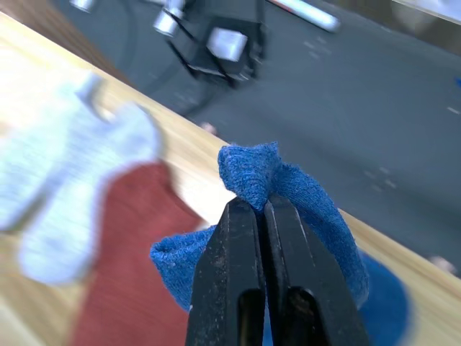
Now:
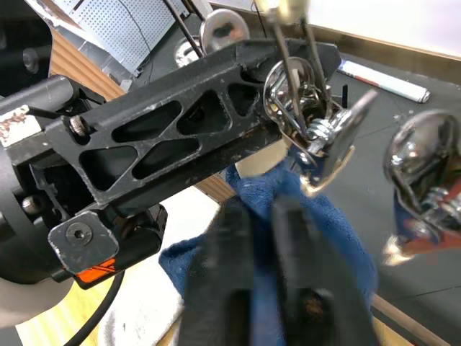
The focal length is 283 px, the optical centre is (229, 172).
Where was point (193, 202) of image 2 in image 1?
[72, 70]
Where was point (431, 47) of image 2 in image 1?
out of view
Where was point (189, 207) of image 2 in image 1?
[68, 76]
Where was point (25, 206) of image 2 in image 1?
out of view
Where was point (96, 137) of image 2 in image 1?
out of view
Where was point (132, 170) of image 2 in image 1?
out of view
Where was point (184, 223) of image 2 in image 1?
[62, 92]
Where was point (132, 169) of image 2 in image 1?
out of view
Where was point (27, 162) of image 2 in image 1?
out of view
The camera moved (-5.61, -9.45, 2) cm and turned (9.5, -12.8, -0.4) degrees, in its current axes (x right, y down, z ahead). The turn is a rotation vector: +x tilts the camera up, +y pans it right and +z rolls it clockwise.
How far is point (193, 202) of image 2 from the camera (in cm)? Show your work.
In image 1: (72, 70)
Lens distortion: small
With the camera's turn undone = (72, 70) rotated by (-9.5, 12.8, 0.4) degrees = (152, 126)
Parallax in y = 126 − 202 = -76 px
Pixels from centre = 126 − 172 = -46 px
Depth = (focal length × move down − pixels from centre × move ahead) ÷ parallax = (283 × (-9.45) − (-46) × 2) ÷ (-76) = (-2674.35 − (-92)) ÷ (-76) = -2582.35 ÷ (-76) = 34.0 cm
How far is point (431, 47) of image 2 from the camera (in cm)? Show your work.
In image 1: out of view, so can't triangulate
Depth by eye ≈ 83.8 cm
